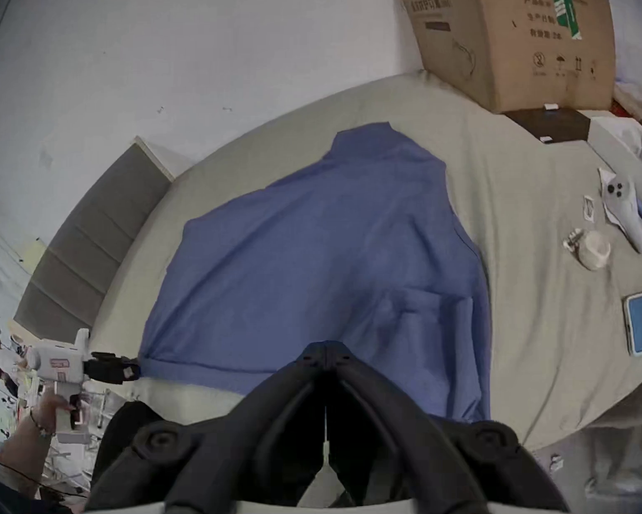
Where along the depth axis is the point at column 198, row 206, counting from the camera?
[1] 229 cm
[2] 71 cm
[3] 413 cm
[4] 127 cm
[2] 71 cm

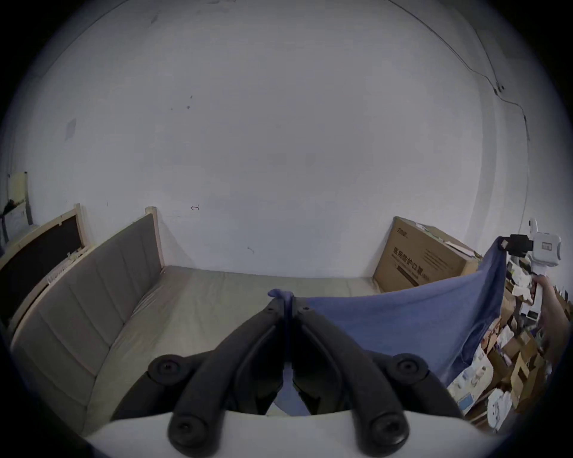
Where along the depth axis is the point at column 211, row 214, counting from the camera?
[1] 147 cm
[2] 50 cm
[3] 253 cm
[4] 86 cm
[4] 86 cm

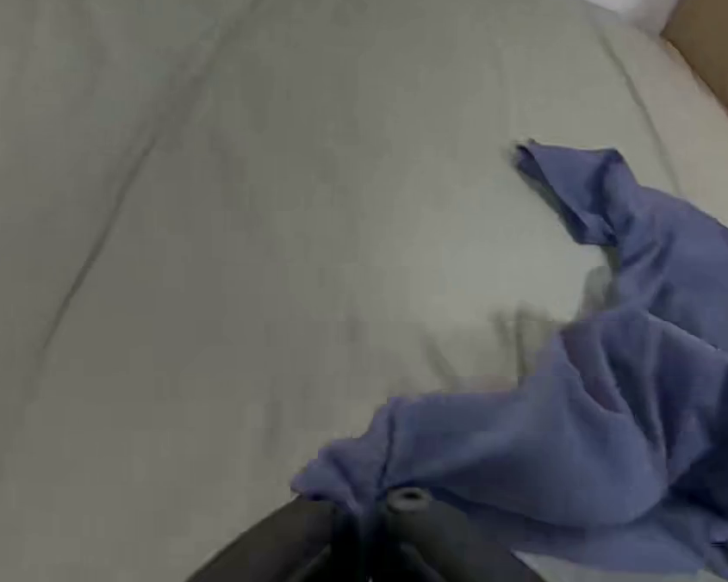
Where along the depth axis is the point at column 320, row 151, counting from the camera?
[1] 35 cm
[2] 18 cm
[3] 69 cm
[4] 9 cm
[1] 35 cm

